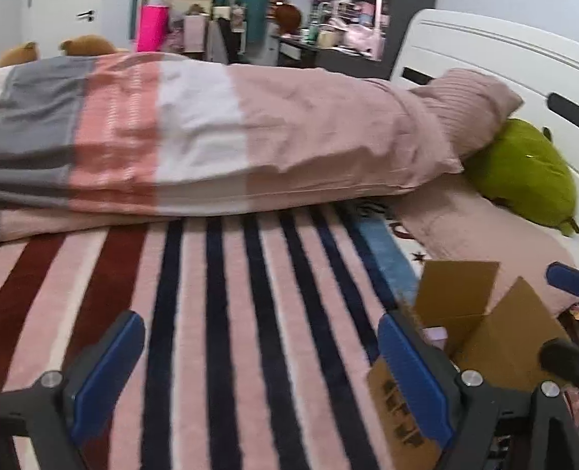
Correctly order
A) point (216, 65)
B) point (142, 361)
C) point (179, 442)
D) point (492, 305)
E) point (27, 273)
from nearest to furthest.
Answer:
point (179, 442), point (142, 361), point (27, 273), point (492, 305), point (216, 65)

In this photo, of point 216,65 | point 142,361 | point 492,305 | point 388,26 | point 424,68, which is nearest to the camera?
point 142,361

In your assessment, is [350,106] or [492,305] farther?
[350,106]

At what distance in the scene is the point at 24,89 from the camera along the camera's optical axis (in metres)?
0.41

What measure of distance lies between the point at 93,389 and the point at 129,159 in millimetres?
503

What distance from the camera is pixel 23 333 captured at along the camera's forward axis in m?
0.29

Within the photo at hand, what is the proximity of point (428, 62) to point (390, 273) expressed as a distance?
43.08 inches

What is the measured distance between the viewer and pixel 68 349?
0.982 feet

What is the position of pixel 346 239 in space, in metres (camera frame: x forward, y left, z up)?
(0.603, -0.110, -0.009)

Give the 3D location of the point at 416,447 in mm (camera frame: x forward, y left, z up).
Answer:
(241, -131, -210)

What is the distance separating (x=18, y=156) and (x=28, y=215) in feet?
0.35

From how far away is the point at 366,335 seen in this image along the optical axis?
0.42m

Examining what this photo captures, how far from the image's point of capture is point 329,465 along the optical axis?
26.6 cm

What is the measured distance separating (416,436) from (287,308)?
9.97 inches

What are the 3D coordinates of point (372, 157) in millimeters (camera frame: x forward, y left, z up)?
(582, -162, 148)

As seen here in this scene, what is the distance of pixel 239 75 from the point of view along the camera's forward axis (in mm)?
626

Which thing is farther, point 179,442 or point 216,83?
point 216,83

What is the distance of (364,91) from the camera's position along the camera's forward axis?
0.61 meters

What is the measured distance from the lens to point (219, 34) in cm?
162.9

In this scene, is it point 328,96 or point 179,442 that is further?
point 328,96

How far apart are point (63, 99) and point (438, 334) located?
72.2cm

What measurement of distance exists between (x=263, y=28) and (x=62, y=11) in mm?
2005

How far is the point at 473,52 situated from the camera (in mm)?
884
